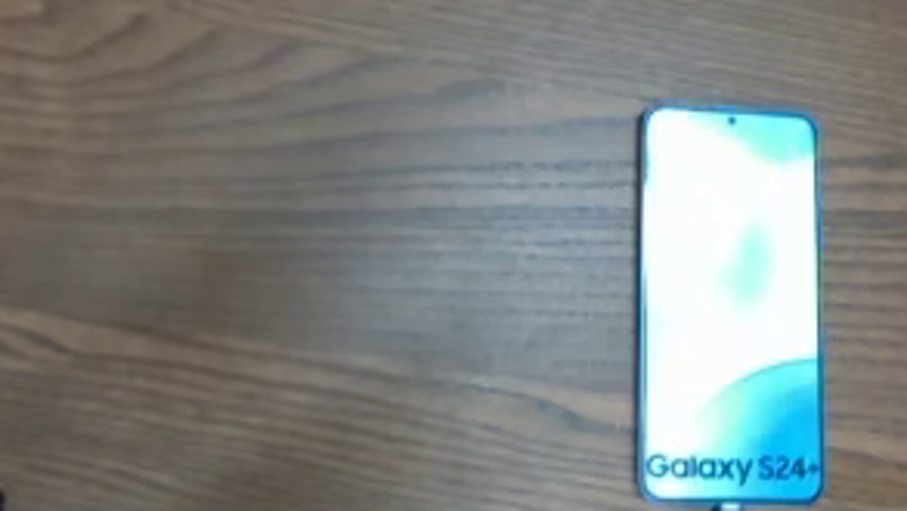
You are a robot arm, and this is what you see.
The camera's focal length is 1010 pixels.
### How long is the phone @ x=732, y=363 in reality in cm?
Based on the photo, the length of the phone @ x=732, y=363 is estimated at 15.6 centimeters.

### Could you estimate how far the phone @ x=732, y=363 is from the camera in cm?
The phone @ x=732, y=363 is at a depth of 40.0 centimeters.

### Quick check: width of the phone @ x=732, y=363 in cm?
Side to side, the width of the phone @ x=732, y=363 is about 7.3 centimeters.

